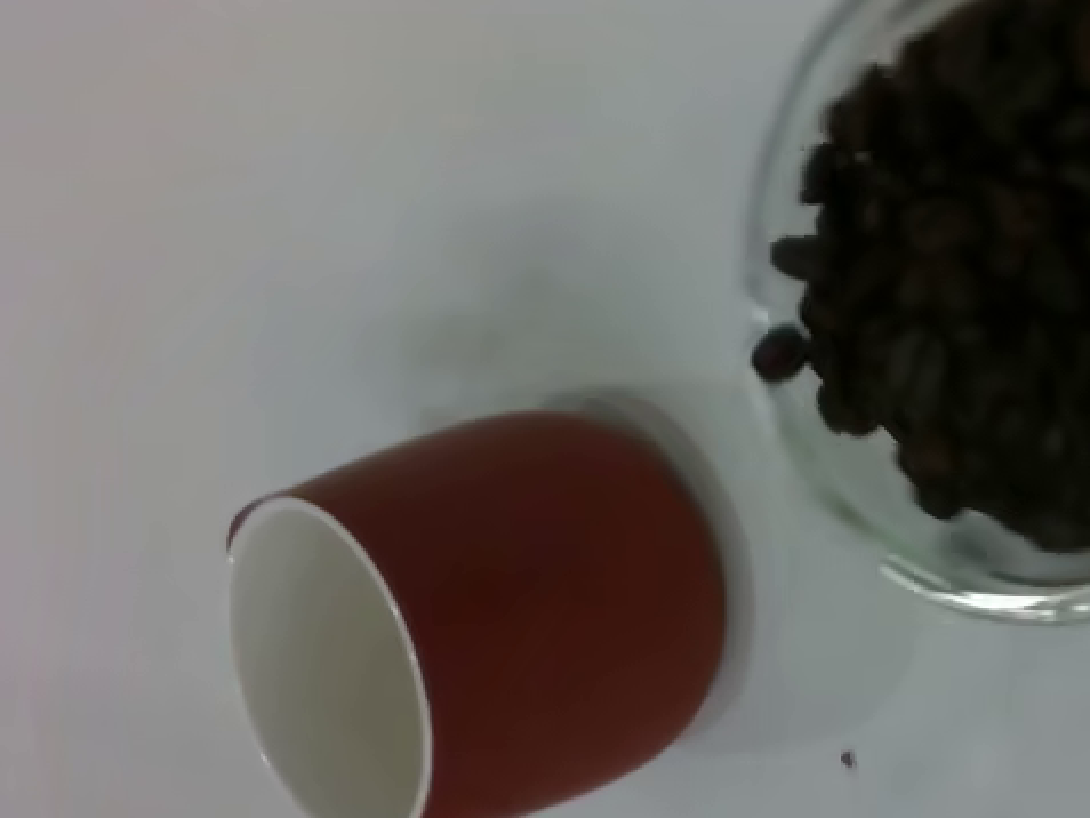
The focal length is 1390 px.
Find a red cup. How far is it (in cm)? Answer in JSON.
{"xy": [481, 613], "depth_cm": 28.0}
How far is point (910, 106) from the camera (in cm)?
19.3
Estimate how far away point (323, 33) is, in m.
0.395
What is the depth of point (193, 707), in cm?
55.4
